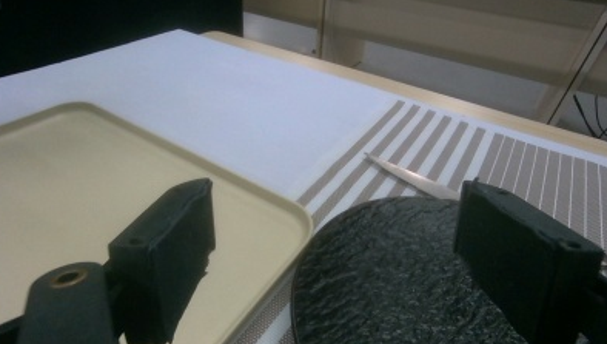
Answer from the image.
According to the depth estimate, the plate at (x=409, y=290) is 9.5 in from the camera.
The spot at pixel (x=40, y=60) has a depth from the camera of 33.5 in.
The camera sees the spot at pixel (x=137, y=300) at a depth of 2.6 in.
